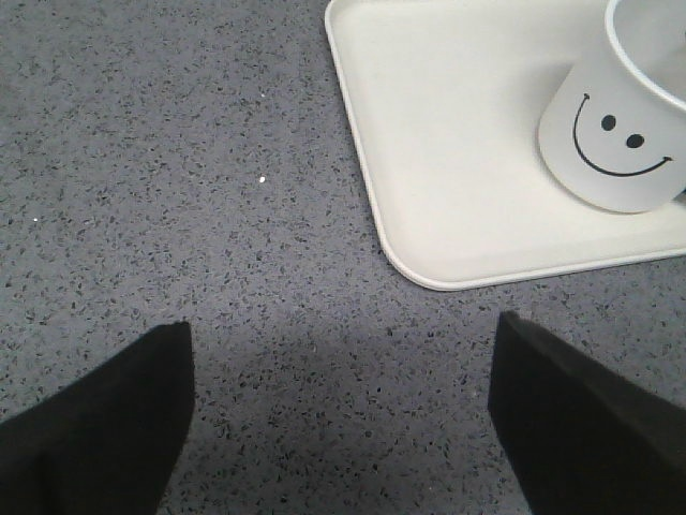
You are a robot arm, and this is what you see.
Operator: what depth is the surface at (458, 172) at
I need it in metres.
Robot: Depth: 0.303 m.
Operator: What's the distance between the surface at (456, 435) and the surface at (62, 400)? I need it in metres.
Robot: Close to 0.196 m.
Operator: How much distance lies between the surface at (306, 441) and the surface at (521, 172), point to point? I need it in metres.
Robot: Around 0.191 m.
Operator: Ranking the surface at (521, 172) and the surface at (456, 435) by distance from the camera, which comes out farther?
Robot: the surface at (521, 172)
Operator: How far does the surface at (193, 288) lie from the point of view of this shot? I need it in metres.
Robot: Looks like 0.255 m.
